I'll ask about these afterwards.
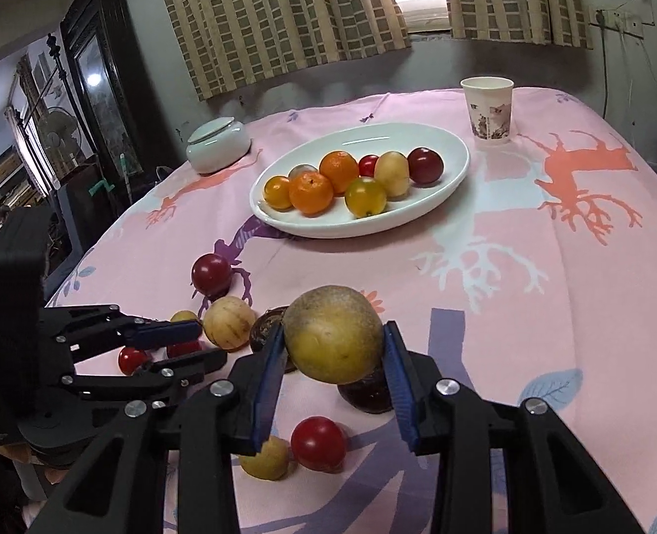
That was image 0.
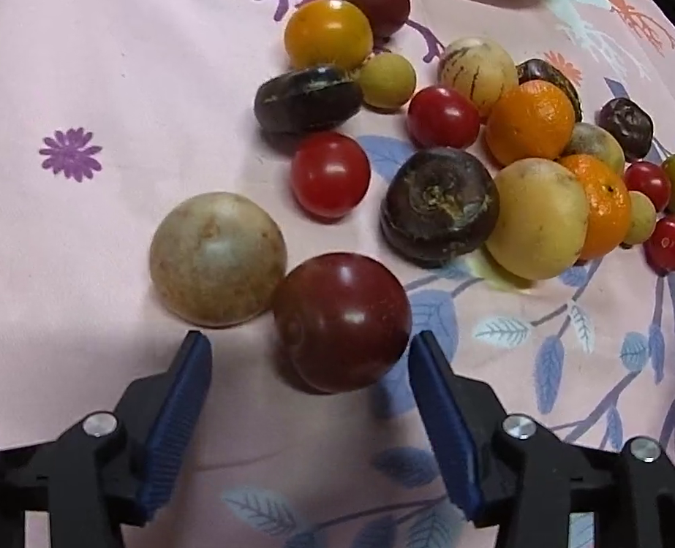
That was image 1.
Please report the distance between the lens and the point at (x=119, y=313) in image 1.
I'd estimate 13.0 centimetres.
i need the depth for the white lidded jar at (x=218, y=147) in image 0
Approximately 53.1 centimetres.
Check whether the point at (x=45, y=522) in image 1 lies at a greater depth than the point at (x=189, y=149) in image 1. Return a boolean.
False
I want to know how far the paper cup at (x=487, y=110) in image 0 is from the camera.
Close to 30.3 centimetres.
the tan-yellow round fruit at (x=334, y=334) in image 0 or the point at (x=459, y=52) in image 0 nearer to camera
Should be the tan-yellow round fruit at (x=334, y=334) in image 0.
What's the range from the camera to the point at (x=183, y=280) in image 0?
31.6 centimetres from the camera.
